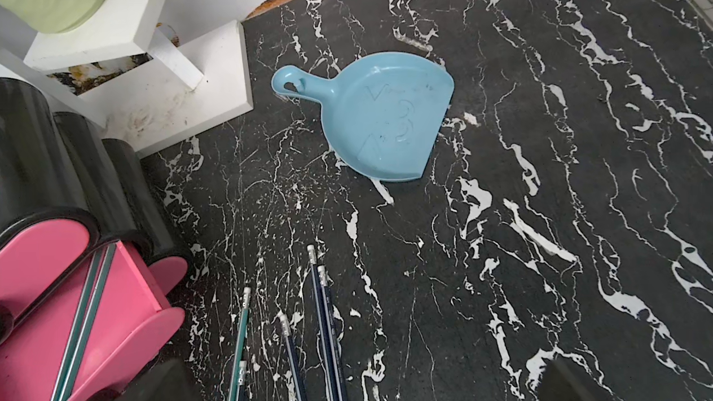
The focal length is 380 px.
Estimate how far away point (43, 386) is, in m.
0.333
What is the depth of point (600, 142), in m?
0.349
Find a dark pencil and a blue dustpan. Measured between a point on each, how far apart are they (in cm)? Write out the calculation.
Dark pencil: pixel (284, 322), depth ≈ 36.5 cm
Blue dustpan: pixel (385, 101), depth ≈ 43.2 cm
Gap in the image plane ≈ 23.2 cm
Depth gap = 43.2 - 36.5 = 6.7 cm
Straight-line distance = sqrt(gap in the image plane^2 + depth gap^2) = sqrt(23.2^2 + 6.7^2) = 24.1 cm
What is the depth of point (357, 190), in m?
0.403
